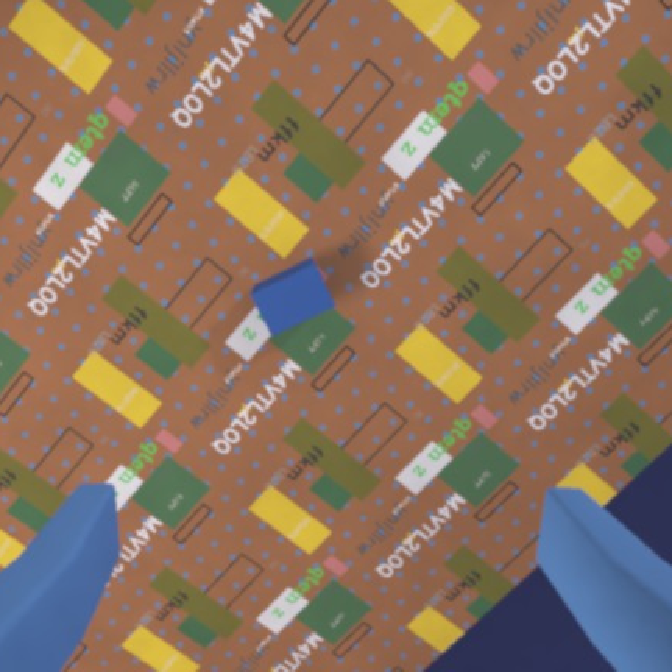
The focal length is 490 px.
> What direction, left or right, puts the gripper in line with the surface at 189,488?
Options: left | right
left
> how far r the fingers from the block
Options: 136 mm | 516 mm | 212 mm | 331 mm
212 mm
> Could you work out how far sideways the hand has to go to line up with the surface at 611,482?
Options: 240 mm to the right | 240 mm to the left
240 mm to the right
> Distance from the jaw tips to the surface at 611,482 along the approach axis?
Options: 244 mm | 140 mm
244 mm
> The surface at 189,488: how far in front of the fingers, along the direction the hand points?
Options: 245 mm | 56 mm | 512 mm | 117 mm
245 mm
